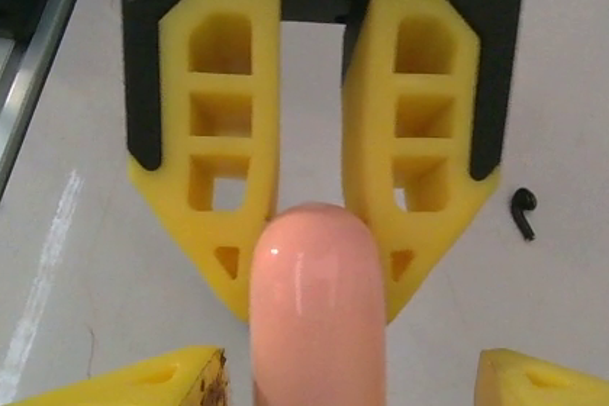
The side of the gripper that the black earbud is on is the right.
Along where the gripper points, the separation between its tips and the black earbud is 0.23 m.
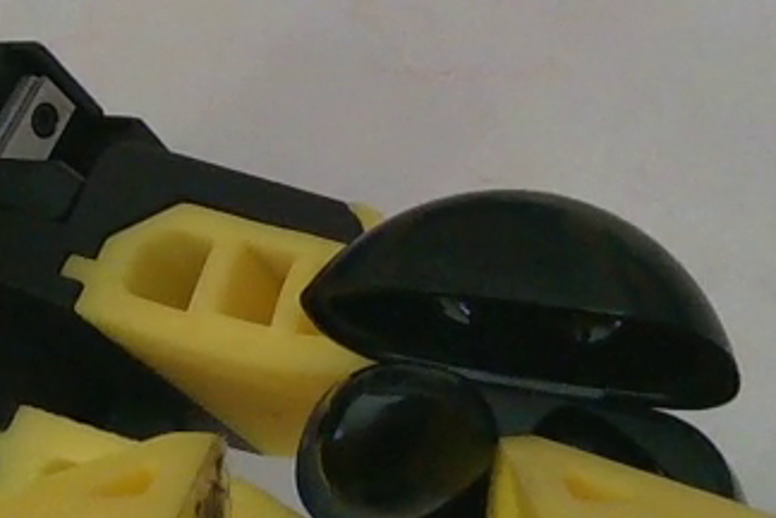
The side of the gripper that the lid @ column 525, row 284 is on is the right.
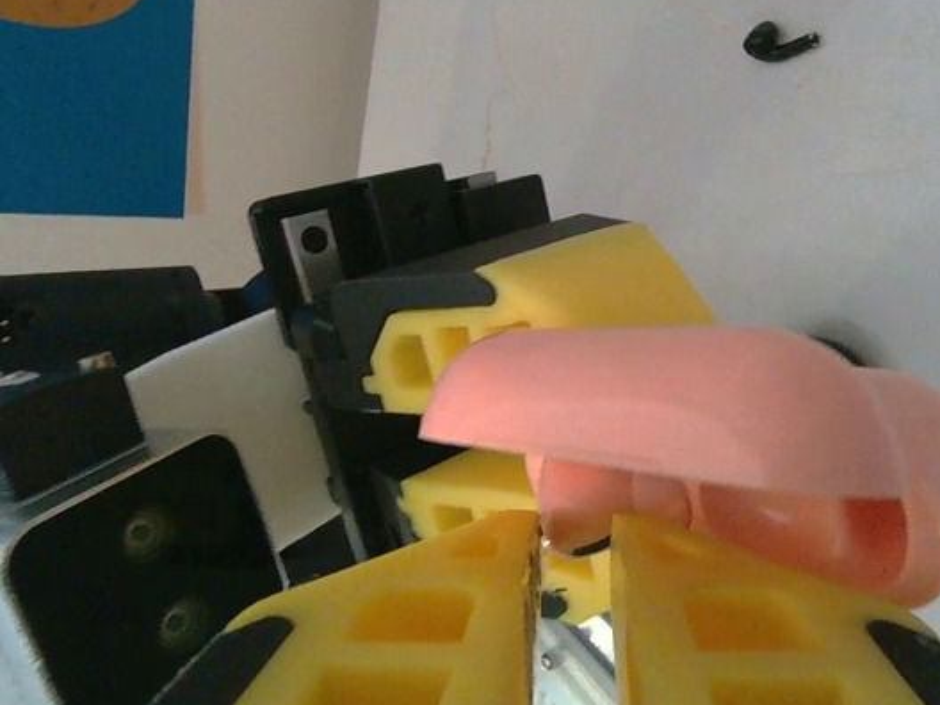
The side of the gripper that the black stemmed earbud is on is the right.
